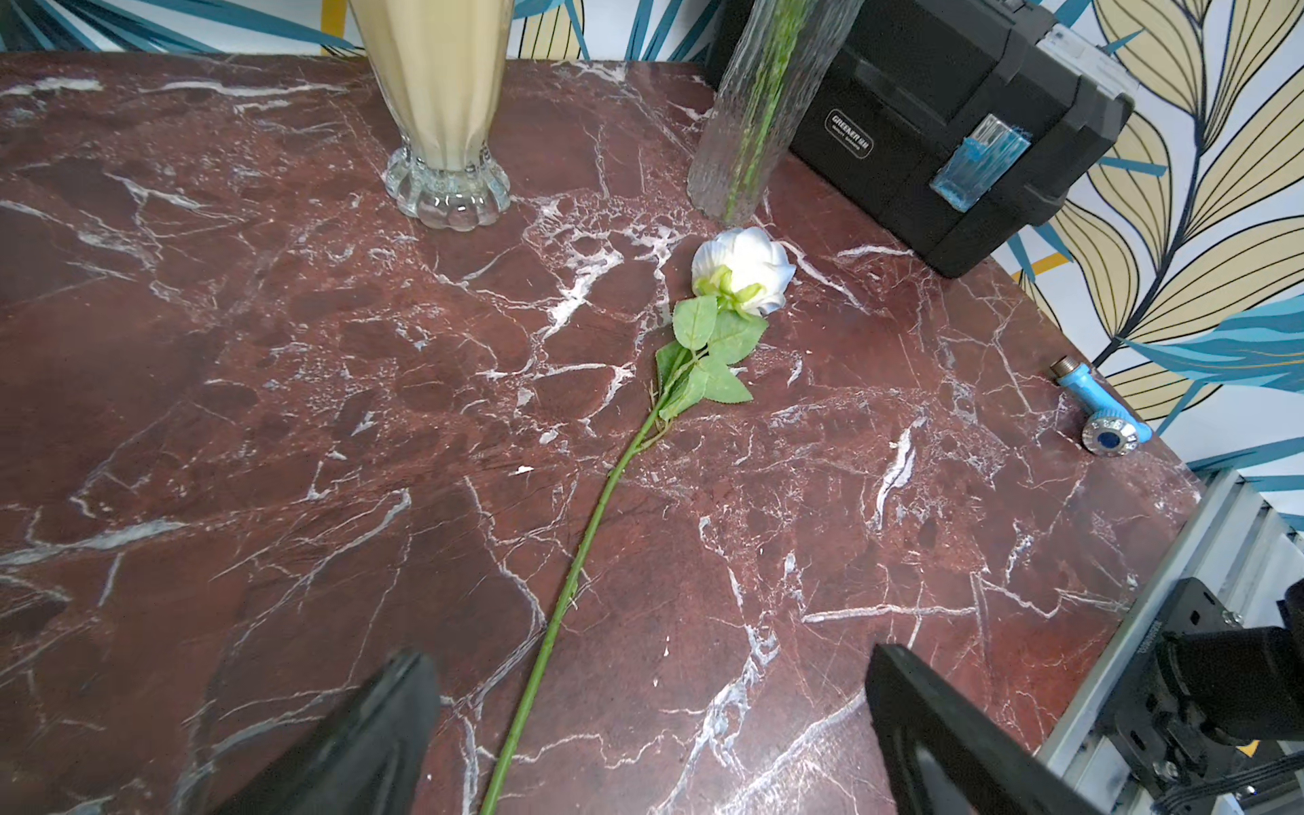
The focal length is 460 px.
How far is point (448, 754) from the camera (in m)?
0.213
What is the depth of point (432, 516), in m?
0.258
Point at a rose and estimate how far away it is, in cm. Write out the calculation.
Location: (744, 269)
Endpoints: (698, 247), (786, 286)
Apparent size = sqrt((786 - 698)^2 + (286 - 247)^2) = 96 px
Physical size: about 7.5 cm
Depth = focal length * physical size / apparent size = 460 * 7.5 / 96 = 35.9 cm
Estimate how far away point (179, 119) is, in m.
0.332
